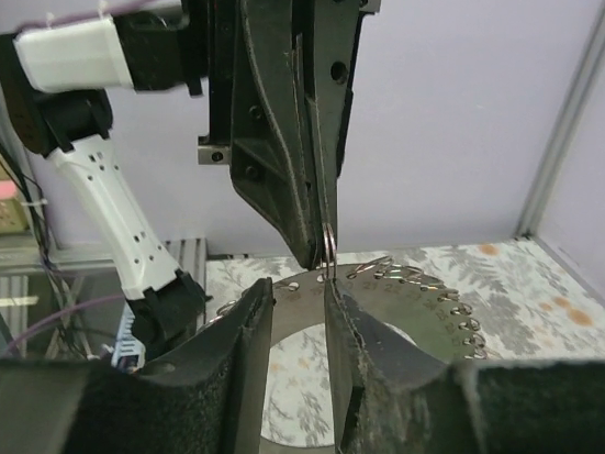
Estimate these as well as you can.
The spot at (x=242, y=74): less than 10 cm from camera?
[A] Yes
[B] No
B

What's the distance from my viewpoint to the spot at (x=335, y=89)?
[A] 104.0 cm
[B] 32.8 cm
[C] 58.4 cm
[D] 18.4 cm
D

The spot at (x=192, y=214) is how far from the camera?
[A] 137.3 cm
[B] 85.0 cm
B

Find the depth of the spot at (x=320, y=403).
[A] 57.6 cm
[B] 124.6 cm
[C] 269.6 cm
A

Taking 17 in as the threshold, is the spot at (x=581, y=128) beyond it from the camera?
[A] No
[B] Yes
B

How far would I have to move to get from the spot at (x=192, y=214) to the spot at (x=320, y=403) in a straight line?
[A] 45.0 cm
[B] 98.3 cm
A

